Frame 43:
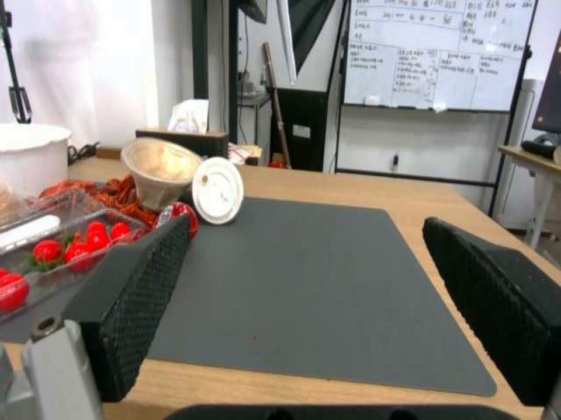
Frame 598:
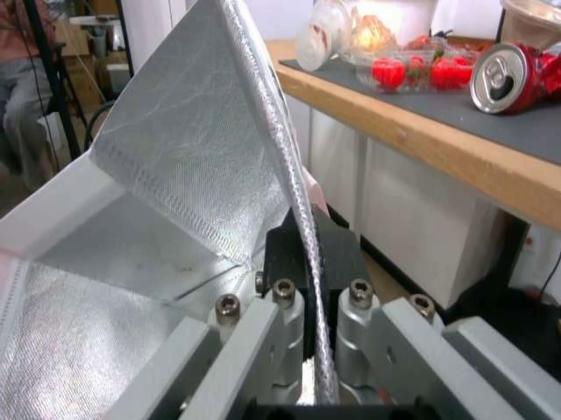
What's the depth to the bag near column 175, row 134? Approximately 7.2in.
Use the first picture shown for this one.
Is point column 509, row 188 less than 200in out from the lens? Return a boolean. True
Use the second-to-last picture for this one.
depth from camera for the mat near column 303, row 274 The depth is 15.2in.
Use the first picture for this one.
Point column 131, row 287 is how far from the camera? Somewhere near 2.8in.
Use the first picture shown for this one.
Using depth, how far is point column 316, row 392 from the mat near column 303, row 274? That's roughly 6.0in.
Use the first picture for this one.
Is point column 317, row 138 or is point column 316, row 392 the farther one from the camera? It would be point column 317, row 138.
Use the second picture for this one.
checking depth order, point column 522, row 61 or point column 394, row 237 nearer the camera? Point column 522, row 61 is closer.
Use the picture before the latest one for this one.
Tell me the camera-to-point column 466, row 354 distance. I'd say 11.2in.
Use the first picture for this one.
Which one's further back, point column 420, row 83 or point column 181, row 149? Point column 420, row 83.
